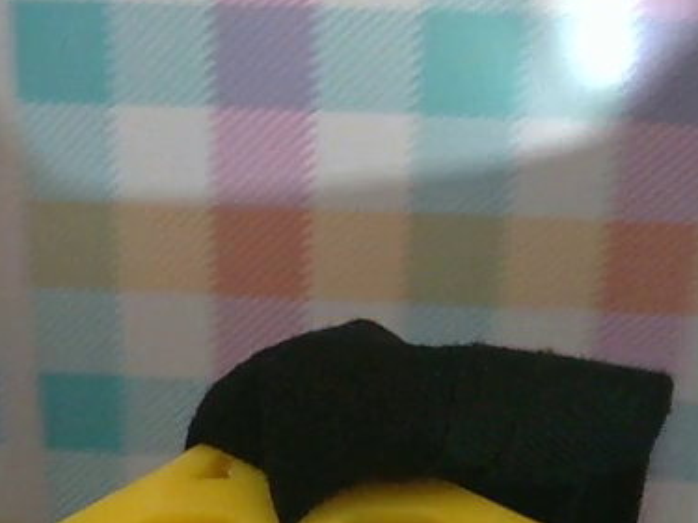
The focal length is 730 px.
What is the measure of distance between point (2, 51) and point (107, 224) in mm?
175

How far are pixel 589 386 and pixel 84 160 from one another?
24.12 inches

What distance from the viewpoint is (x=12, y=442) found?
720 millimetres

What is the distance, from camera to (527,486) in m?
0.078

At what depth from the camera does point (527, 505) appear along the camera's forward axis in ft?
0.258

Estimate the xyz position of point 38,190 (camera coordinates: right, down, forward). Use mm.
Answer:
(-279, -63, 633)

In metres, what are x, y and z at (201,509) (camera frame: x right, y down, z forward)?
(-0.015, 0.024, 0.073)

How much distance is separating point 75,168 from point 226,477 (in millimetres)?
603

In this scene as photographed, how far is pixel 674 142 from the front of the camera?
0.640 metres

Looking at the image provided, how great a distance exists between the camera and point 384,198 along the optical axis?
0.648m

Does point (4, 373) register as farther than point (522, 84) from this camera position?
Yes

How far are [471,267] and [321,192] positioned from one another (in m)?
0.152

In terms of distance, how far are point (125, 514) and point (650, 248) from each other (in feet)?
2.191

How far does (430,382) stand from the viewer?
0.252ft

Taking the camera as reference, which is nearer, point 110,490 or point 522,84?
point 522,84

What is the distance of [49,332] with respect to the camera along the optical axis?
2.234ft

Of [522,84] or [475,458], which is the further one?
[522,84]

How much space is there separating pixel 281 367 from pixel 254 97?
1.839 feet

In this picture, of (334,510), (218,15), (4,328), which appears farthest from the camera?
(4,328)

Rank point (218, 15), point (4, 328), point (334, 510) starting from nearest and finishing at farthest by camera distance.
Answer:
point (334, 510)
point (218, 15)
point (4, 328)

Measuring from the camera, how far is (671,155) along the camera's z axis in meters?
0.644

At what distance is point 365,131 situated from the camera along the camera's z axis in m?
0.627

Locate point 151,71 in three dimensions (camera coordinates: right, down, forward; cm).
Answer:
(-16.8, -16.2, 60.1)
